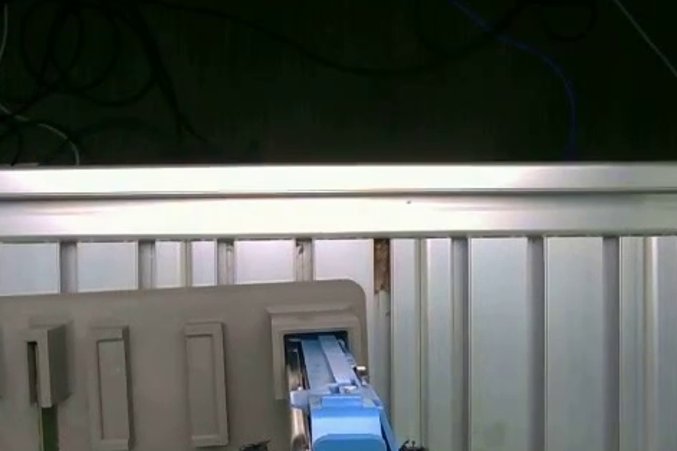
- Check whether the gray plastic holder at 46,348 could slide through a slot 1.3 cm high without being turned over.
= No
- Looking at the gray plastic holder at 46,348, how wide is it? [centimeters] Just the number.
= 1.7
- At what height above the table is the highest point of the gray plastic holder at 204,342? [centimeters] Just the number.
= 1.8
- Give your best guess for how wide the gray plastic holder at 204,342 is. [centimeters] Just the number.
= 1.8
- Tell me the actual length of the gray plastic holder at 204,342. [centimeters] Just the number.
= 5.9
